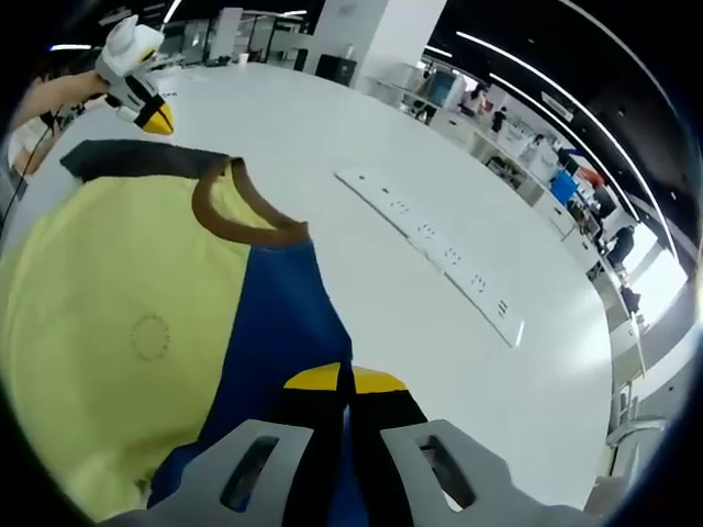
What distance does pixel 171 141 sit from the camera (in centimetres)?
23.9

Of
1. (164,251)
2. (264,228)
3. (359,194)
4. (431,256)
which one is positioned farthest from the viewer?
(359,194)

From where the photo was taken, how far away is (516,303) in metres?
0.228

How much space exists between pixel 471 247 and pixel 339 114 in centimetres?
41.5

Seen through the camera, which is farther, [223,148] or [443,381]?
[223,148]

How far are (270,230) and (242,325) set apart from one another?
0.277 feet

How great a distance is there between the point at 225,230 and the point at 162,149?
0.213 metres

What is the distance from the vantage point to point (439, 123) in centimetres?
168.7

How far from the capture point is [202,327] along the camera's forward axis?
120 millimetres

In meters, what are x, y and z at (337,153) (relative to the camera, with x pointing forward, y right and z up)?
(0.313, -0.013, 0.164)

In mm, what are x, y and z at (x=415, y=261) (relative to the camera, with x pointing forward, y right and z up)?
(216, 66, 3)

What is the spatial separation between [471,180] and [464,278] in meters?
0.332

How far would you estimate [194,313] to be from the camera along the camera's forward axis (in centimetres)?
12.2

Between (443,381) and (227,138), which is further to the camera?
(227,138)

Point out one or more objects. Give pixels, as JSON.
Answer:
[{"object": "soft matt cloth garment", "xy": [121, 318]}]

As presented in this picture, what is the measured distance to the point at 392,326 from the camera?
16.5 cm

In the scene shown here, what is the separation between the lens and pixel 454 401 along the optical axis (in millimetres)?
138

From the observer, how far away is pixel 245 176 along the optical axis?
21.8cm
